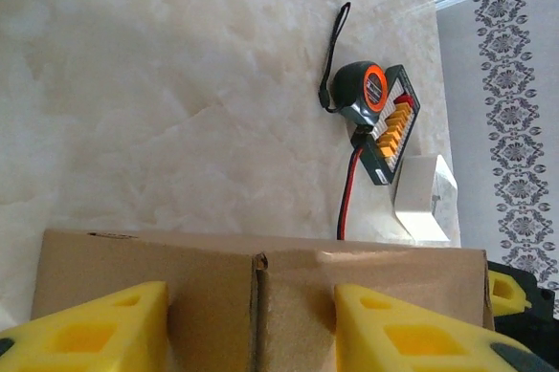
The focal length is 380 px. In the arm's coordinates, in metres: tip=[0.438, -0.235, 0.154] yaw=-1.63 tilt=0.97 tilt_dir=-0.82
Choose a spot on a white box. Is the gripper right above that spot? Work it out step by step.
White box: at (426, 196)
Going straight down, the gripper lands at: (249, 303)
Error right in the picture ≈ 0.371 m
Error up in the picture ≈ 0.061 m
Picture right, in the arm's axes = (cos(yaw), sin(yaw)) = (cos(-1.63), sin(-1.63)) = (-0.059, -0.998)
Picture up, in the arm's axes = (-sin(yaw), cos(yaw)) = (0.998, -0.059)
Move = error right * picture right + error up * picture up = 0.371 * (-0.059, -0.998) + 0.061 * (0.998, -0.059) = (0.039, -0.374) m
Target = tip + move = (0.438, -0.235) + (0.039, -0.374) = (0.477, -0.609) m
Distance to move = sqrt(0.039^2 + (-0.374)^2) = 0.376 m
Lined up (within 0.02 m)? 0.376 >= 0.02, so no
